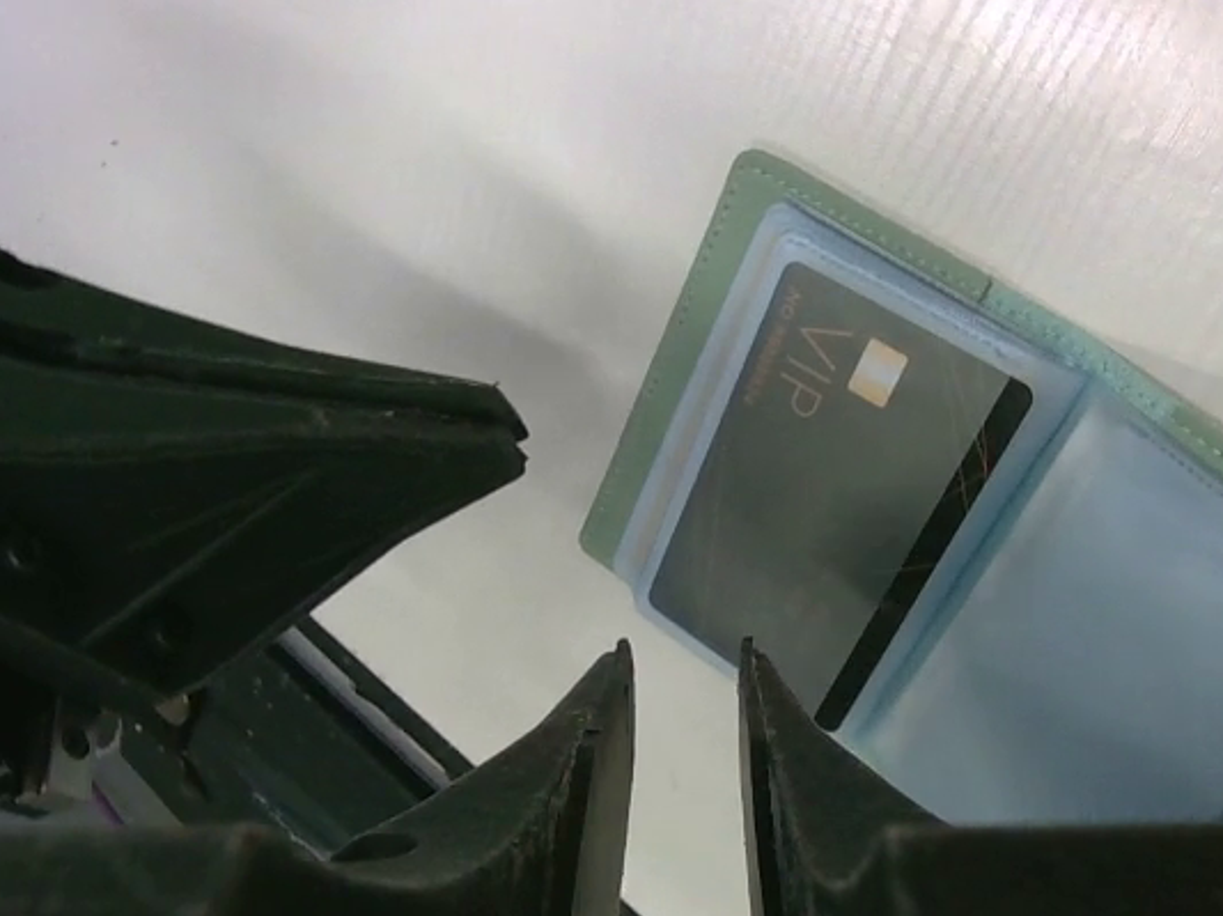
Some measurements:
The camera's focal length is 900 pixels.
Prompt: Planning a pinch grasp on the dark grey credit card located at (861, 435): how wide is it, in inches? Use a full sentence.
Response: To grasp the dark grey credit card located at (861, 435), the gripper must open about 2.1 inches.

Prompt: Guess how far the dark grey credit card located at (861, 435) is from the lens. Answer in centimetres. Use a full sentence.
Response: Measured from the camera, the dark grey credit card located at (861, 435) is 17.5 centimetres away.

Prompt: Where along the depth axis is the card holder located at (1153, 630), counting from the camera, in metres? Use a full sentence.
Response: From the lens, the card holder located at (1153, 630) is about 0.143 metres away.

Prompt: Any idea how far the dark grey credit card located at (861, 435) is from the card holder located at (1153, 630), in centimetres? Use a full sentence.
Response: A string stretched from the dark grey credit card located at (861, 435) to the card holder located at (1153, 630) would measure 6.3 centimetres.

